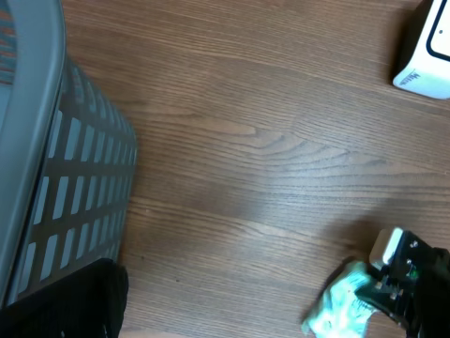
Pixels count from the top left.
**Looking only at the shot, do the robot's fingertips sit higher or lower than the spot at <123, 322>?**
Higher.

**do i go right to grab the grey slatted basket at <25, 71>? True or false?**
False

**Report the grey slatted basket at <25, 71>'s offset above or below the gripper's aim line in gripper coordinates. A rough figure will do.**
Up: 5 centimetres.

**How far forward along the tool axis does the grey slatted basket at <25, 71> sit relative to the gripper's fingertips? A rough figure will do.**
About 7 centimetres.

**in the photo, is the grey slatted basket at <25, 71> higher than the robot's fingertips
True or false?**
True.

